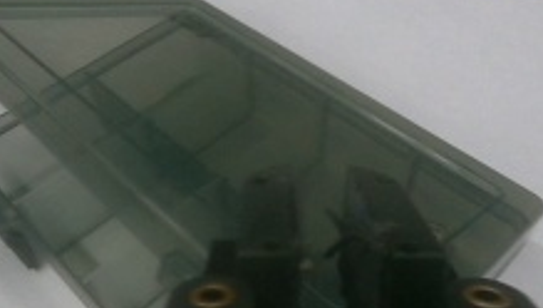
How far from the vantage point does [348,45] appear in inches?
13.05

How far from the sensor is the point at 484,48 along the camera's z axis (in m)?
0.326

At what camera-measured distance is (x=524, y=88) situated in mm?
302

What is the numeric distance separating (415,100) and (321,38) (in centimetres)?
7.5

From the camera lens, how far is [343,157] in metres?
0.223

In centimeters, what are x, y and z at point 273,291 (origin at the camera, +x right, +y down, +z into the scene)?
(0.0, 2.0, 7.7)

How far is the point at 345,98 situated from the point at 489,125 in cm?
9.2

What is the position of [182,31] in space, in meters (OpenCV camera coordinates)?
(-0.046, -0.063, 0.279)

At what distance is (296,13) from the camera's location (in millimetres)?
356

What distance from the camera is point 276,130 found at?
0.235 meters

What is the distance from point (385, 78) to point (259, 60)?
8.5 centimetres

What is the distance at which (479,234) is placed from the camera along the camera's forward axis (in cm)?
19.3

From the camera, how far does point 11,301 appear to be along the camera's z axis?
0.224 metres

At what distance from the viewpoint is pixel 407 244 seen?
7.9 cm

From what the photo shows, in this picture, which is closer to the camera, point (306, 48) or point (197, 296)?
point (197, 296)

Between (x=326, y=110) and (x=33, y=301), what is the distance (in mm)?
151

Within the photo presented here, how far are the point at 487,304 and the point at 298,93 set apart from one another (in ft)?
0.620

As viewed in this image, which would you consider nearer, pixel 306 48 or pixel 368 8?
pixel 306 48

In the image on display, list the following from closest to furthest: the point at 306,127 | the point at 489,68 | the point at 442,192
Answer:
the point at 442,192, the point at 306,127, the point at 489,68

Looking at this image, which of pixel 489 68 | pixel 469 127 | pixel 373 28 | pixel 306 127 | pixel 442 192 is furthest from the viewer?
pixel 373 28

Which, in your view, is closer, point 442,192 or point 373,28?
point 442,192

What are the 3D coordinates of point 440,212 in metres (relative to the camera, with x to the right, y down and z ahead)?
(0.063, 0.022, 0.202)

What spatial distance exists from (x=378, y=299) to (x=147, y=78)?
193 mm
